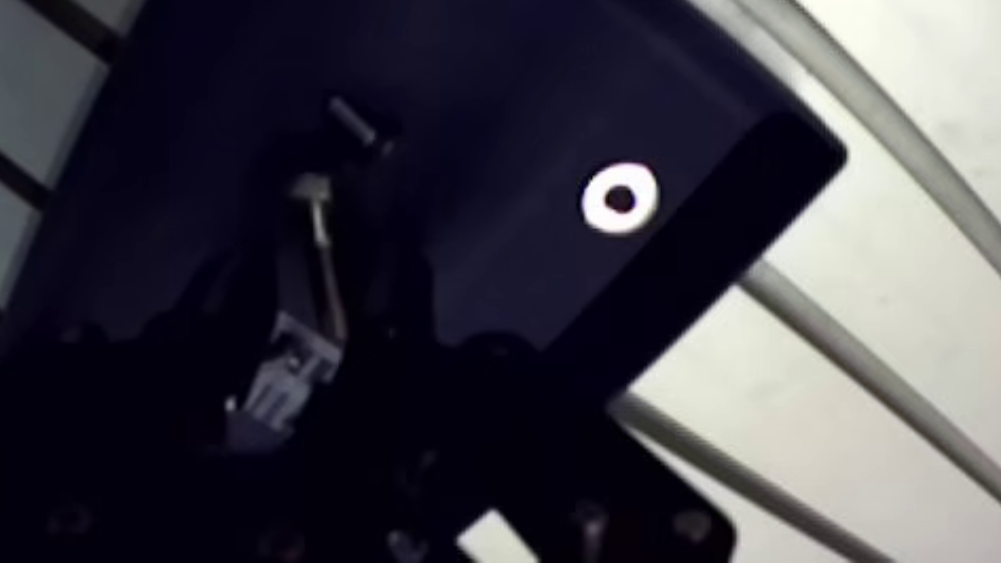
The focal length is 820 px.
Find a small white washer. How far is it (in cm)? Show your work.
Position in the image: (629, 176)
Endpoints: (583, 198), (657, 198)
Apparent size = 657 - 583 = 74 px
Real size ~ 1.7 cm
Depth = focal length * real size / apparent size = 820 * 1.7 / 74 = 18.8 cm
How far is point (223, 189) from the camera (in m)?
0.184
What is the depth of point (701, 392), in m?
0.205
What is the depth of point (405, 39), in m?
0.167
